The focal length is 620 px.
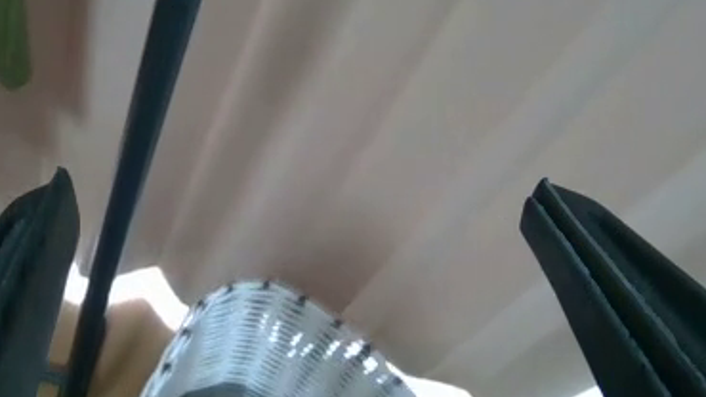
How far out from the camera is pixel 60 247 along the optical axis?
0.466ft

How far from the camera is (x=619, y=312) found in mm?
132

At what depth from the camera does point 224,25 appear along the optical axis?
55.1 centimetres

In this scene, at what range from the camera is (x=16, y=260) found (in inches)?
4.67

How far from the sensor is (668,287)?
0.432ft
